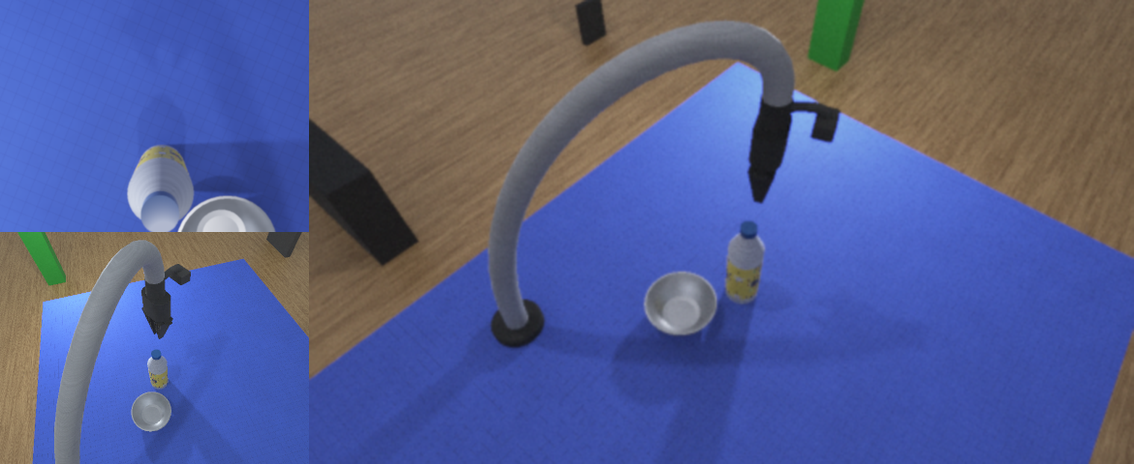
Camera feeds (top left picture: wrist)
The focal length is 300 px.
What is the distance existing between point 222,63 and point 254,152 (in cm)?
13.4

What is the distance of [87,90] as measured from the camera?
425mm

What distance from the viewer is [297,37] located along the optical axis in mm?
414

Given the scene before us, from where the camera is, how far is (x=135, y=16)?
1.380 feet

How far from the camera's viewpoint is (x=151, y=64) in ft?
1.38

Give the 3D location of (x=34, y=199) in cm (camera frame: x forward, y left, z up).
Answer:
(43.0, 16.8, -11.7)

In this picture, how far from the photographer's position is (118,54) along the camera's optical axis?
422mm

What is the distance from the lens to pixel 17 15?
0.43 metres

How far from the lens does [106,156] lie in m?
0.43

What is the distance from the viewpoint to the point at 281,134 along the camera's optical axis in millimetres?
417

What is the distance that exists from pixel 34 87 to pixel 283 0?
36.6cm

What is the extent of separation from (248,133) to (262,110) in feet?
0.13

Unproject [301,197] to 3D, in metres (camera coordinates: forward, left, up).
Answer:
(0.418, -0.211, -0.117)

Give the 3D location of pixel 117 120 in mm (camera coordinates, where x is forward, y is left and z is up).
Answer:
(424, 51, -6)

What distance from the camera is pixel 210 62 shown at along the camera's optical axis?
0.42 m
